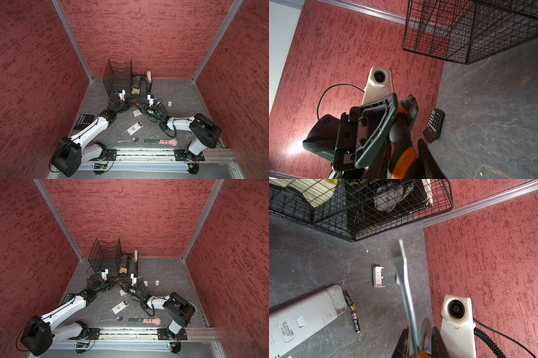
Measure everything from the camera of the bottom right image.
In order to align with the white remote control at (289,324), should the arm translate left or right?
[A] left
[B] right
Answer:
[A] left
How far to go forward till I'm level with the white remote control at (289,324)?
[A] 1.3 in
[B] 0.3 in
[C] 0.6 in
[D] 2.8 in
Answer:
[D] 2.8 in
